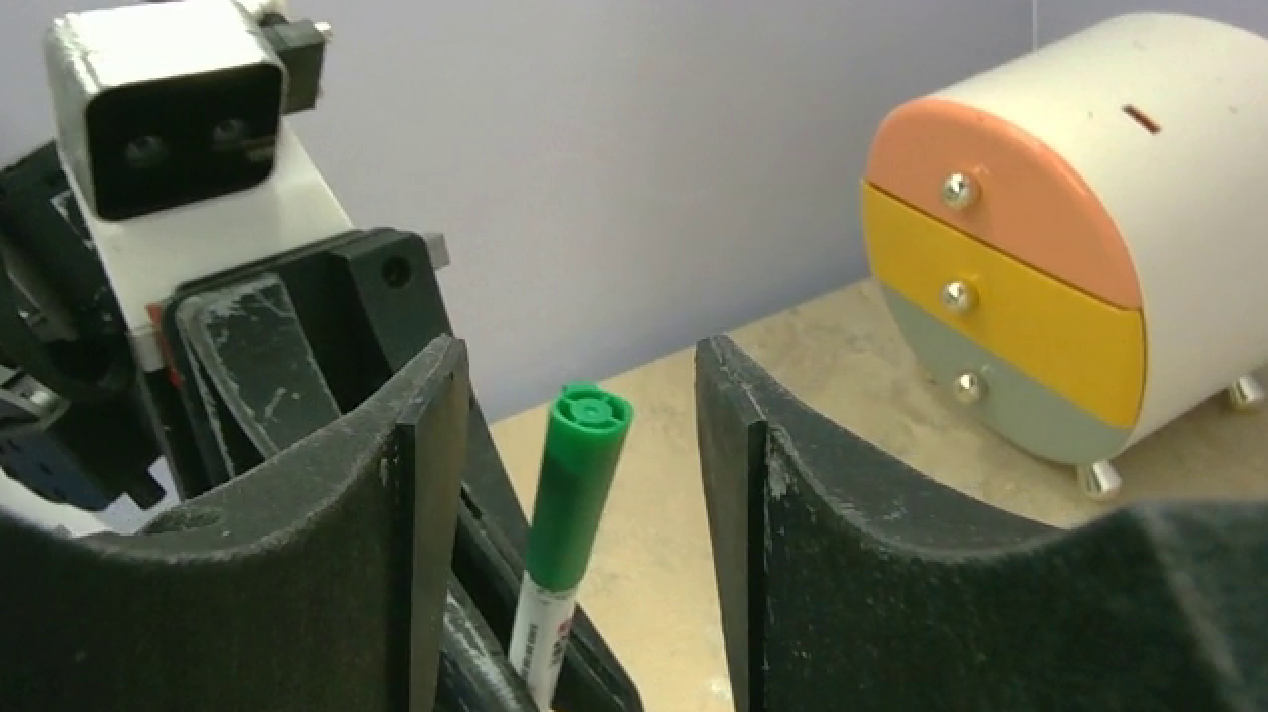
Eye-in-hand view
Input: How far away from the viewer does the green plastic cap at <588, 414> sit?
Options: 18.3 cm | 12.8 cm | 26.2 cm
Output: 12.8 cm
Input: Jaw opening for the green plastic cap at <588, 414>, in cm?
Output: 1.1 cm
